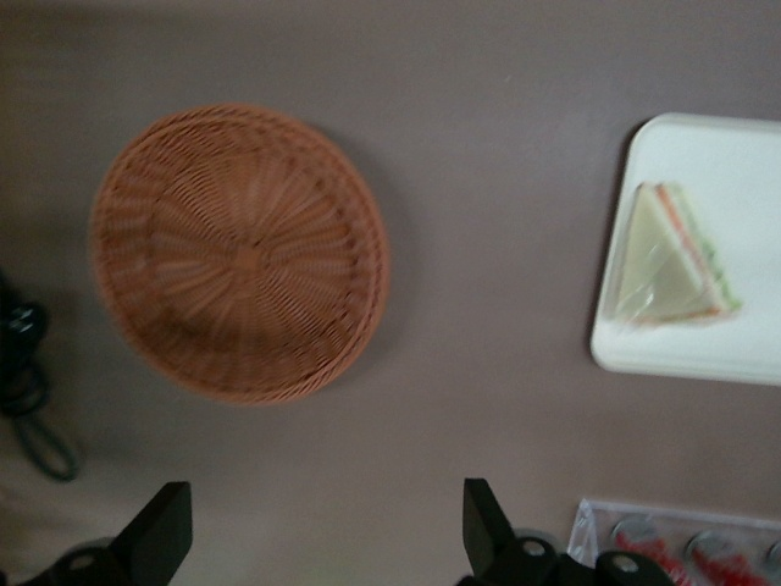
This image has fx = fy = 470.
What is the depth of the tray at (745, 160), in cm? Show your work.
Actual size ≈ 27.5 cm
Opposite edges: (683, 376), (707, 116)
Size in the image = sqrt((707 - 683)^2 + (376 - 116)^2) = 261 px
Distance from the camera = focal length * actual size / size in the image = 470 * 27.5 / 261 = 49.5 cm
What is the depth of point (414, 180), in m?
0.493
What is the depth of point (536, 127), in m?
0.479
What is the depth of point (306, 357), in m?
0.504
